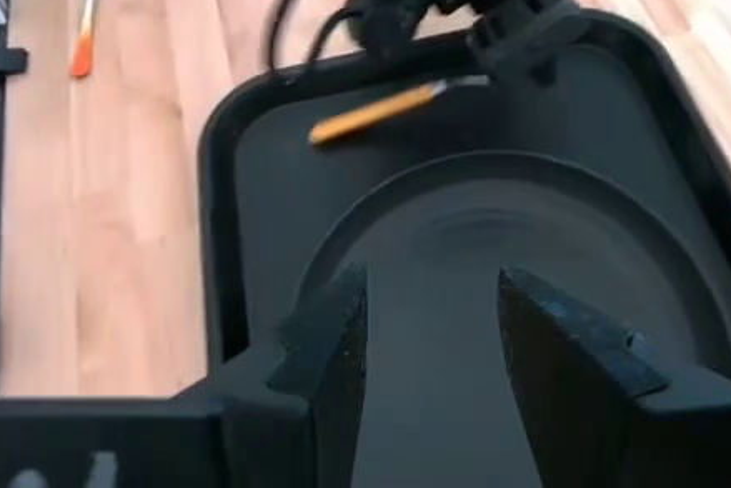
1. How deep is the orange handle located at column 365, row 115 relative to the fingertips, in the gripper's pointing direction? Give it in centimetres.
Close to 30.8 centimetres.
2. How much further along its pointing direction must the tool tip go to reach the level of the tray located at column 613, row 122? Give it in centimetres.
29.7 centimetres ahead.
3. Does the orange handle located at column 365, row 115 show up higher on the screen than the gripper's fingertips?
Yes.
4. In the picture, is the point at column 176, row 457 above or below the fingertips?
The point at column 176, row 457 appears below the fingertips in the picture.
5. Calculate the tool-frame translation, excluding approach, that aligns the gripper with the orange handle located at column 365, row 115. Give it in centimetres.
The gripper should go 3.0 centimetres left and 3.4 centimetres down.
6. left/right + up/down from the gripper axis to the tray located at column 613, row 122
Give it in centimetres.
The sideways and vertical offset from the gripper's axis to the tray located at column 613, row 122 is 15.5 centimetres right and 3.7 centimetres down.
